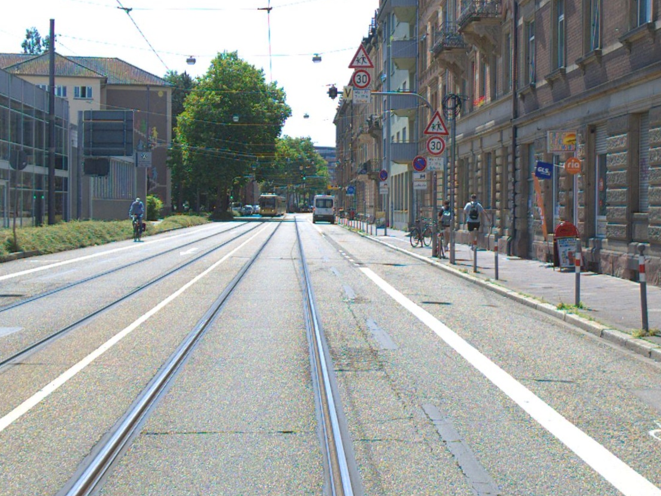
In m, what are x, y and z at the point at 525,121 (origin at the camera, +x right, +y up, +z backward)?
(5.88, 3.62, -28.86)

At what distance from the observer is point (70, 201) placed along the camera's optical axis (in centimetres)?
5653

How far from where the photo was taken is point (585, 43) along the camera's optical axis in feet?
75.6

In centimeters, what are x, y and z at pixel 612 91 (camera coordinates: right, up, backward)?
(620, 327, -2102)

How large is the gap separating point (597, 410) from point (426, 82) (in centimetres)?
4423

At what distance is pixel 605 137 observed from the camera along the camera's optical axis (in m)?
22.3

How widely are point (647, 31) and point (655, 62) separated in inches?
26.5

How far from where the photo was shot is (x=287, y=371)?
8.99 m

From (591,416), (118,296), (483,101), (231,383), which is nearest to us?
(591,416)

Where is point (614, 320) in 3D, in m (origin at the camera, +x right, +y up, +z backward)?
(3.86, -0.93, -13.10)

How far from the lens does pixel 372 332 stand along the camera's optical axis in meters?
11.7

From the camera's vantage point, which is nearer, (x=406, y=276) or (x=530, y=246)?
(x=406, y=276)

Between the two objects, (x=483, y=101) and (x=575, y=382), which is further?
(x=483, y=101)

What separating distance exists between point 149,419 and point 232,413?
0.61m

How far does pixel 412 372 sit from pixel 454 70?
33163 mm

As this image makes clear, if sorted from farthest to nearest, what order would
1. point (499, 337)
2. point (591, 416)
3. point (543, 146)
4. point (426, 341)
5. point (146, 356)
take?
point (543, 146), point (499, 337), point (426, 341), point (146, 356), point (591, 416)

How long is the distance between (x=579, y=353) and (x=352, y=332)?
9.00ft

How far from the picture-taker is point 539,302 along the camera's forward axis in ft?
52.1

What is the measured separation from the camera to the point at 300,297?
1635 centimetres

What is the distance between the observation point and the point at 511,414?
733 cm

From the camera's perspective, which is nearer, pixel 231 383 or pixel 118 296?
pixel 231 383

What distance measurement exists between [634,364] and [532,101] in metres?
19.3

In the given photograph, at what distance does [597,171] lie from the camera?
2294cm
